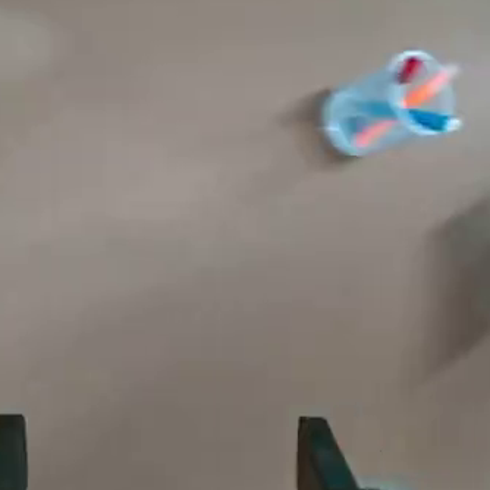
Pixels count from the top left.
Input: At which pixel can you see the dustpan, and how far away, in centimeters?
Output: not visible
